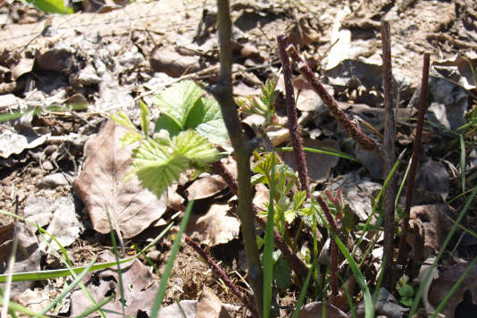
Which is farther away in this picture, the serrated green leaf at (171, 158) or the vertical stick at (389, 157)? Looks like the vertical stick.
length the vertical stick at (389, 157) please
A rough figure will do. 23 cm or so.
Tell me how long the serrated green leaf at (171, 158) is, end to end. A rough figure will do. Somewhere around 5 cm.
